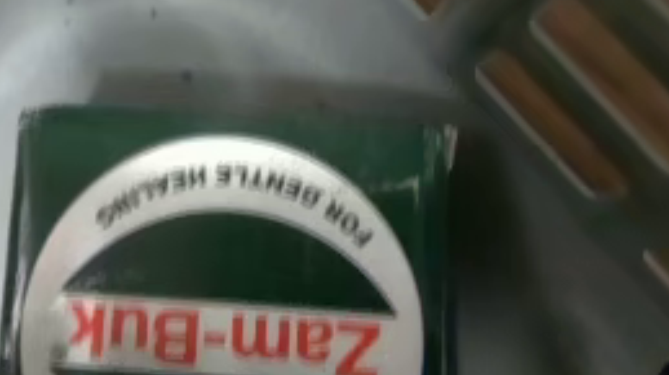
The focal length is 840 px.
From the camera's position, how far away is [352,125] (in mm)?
119

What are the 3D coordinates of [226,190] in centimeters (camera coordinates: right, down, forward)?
(-1.5, 0.0, 11.6)

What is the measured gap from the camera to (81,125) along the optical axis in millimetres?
116

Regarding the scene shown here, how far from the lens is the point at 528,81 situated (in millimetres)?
120

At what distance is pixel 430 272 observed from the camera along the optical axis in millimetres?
119

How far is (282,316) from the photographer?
0.116m

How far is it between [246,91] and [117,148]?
0.097ft

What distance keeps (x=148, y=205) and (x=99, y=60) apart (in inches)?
1.42

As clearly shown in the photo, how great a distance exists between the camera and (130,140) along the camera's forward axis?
11.6 centimetres

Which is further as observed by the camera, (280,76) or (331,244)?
(280,76)

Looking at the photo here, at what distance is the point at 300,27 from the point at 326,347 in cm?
5.3

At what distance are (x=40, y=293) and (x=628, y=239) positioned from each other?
84 millimetres

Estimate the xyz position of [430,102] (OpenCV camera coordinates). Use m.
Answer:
(0.015, -0.014, 0.136)

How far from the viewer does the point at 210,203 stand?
0.116 meters

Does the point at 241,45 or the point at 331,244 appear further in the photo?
the point at 241,45

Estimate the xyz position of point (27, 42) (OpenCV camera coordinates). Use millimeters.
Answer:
(-53, -25, 137)

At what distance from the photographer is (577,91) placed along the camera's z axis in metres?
0.113

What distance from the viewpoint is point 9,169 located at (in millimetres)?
137

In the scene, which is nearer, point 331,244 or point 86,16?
point 331,244

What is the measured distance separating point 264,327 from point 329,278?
0.011 metres

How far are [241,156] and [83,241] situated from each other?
0.082 ft
